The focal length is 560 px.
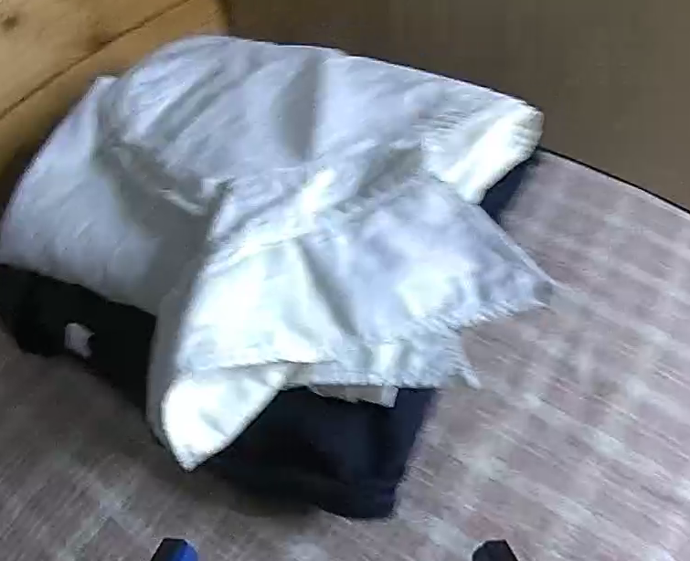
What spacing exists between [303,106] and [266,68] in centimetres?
5.3

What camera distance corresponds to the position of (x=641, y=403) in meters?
0.245

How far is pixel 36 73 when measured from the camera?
37.8cm

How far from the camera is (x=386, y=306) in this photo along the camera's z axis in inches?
7.94

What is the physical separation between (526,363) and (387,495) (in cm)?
10.7

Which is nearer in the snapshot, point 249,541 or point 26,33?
point 249,541

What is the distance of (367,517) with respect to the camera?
20.9cm

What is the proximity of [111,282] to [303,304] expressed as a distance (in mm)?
105

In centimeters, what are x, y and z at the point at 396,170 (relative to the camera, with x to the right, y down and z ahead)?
(2.2, -4.8, 23.8)

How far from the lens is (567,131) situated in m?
0.370

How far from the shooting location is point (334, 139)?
25.4 centimetres

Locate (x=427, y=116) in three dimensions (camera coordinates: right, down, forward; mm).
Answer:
(40, -82, 269)

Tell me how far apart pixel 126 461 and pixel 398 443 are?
13.9 cm

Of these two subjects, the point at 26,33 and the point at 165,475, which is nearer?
the point at 165,475

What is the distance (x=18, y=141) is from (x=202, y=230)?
27.1 centimetres

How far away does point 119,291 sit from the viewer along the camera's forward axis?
9.67 inches

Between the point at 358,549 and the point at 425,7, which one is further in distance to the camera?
the point at 425,7

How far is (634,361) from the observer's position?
262 millimetres

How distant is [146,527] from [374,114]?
0.737 feet

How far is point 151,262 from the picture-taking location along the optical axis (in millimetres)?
239

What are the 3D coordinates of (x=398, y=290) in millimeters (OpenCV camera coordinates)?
(19, 3, 205)
